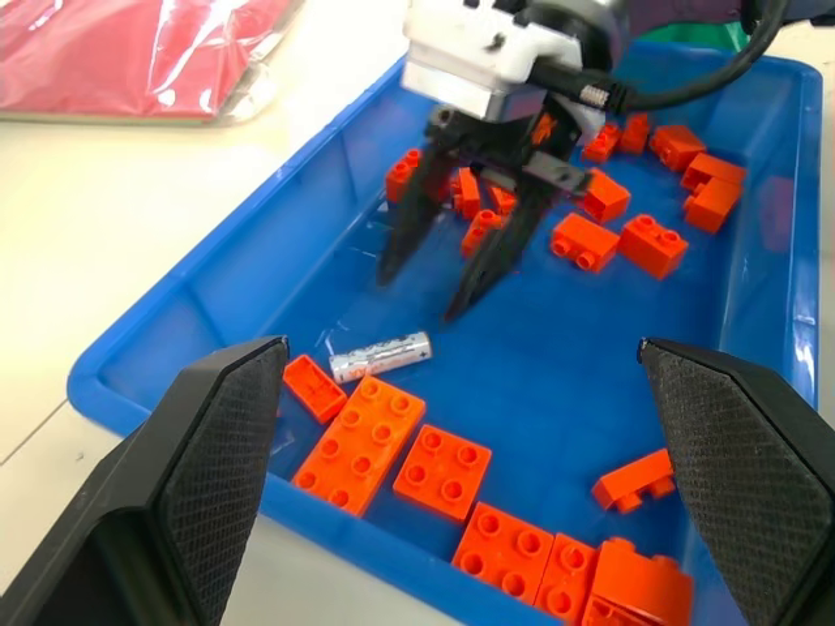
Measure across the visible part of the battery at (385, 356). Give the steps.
True span ≈ 4.6 cm
Opposite edges: (332, 369), (431, 345)
Span in the image = √((431 - 332)² + (369 - 345)²) = 102 px
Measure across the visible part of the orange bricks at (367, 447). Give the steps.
True span ≈ 3.1 cm
Opposite edges: (330, 425), (393, 463)
Span in the image = √((393 - 330)² + (463 - 425)²) = 74 px
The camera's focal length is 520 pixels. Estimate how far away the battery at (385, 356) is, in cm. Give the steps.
Distance from the camera = focal length · true span / span in the image = 520 · 4.6 / 102 = 23.5 cm
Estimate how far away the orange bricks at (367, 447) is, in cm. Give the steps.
Distance from the camera = focal length · true span / span in the image = 520 · 3.1 / 74 = 21.8 cm
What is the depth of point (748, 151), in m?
0.325
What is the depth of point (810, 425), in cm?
6.5
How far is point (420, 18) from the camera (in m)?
0.159
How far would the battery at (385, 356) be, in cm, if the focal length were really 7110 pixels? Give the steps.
Distance from the camera = focal length · true span / span in the image = 7110 · 4.6 / 102 = 320.6 cm
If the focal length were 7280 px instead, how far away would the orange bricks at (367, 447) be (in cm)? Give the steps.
Distance from the camera = focal length · true span / span in the image = 7280 · 3.1 / 74 = 305.0 cm
